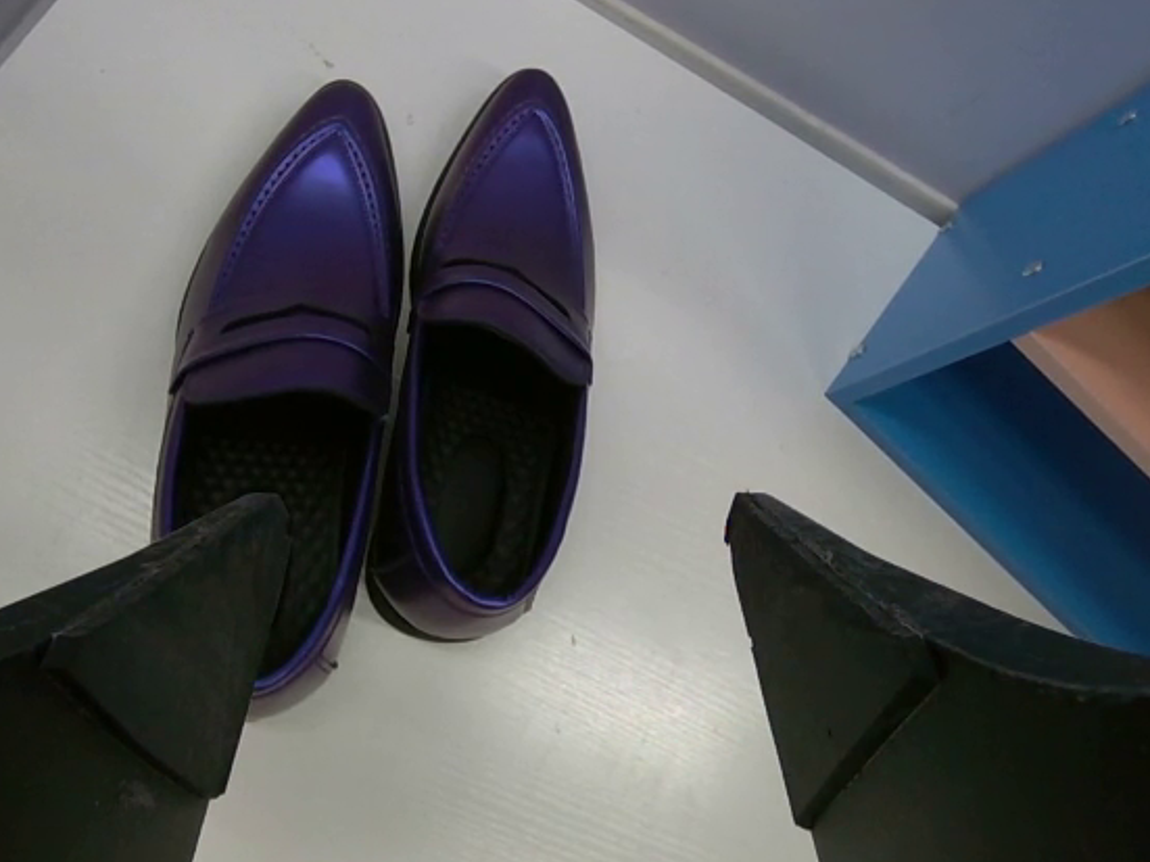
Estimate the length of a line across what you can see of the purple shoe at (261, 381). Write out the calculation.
Physical size: about 8.8 cm
Edge pixels: (174, 369), (389, 399)
Size in the image = sqrt((389 - 174)^2 + (399 - 369)^2) = 217 px
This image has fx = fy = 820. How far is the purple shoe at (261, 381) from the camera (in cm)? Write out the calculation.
Depth = focal length * physical size / size in the image = 820 * 8.8 / 217 = 33.3 cm
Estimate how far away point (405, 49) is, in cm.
46.7
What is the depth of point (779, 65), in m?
0.519
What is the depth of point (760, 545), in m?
0.133
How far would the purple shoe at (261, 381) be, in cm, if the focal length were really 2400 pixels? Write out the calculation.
Depth = focal length * physical size / size in the image = 2400 * 8.8 / 217 = 97.3 cm
